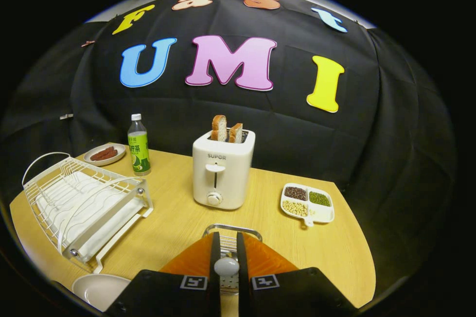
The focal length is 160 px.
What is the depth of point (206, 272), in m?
0.075
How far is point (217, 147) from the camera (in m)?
0.306
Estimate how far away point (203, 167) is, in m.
0.317
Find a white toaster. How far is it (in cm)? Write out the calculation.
Position in the image: (222, 158)
Edge pixels: (193, 162), (249, 171)
Span in the image = √((249 - 193)² + (171 - 162)²) = 57 px
Actual span ≈ 11.8 cm
Distance from the camera = focal length × actual span / span in the image = 160 × 11.8 / 57 = 33.1 cm
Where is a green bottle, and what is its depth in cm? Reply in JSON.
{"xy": [138, 132], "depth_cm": 38.9}
